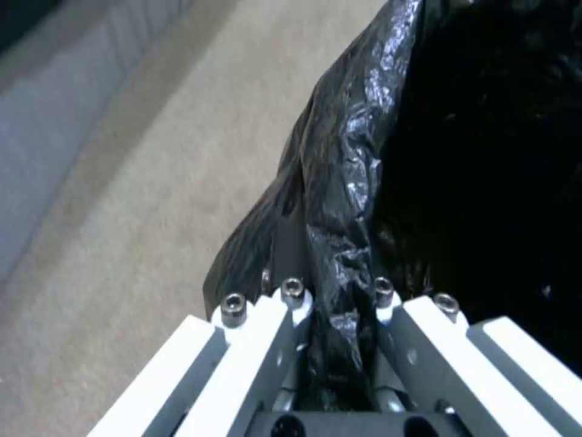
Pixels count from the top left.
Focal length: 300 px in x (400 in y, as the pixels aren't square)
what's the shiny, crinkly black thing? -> A black plastic trash bag
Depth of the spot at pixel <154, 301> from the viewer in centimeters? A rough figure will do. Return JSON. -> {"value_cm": 43}
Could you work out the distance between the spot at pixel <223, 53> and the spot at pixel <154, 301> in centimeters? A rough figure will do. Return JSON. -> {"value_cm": 43}
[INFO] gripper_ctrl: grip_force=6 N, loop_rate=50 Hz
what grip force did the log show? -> The log shows a grip force of 6 N.
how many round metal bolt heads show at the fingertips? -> Four
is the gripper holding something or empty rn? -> It has a bunched-up bit of black plastic between its fingers.
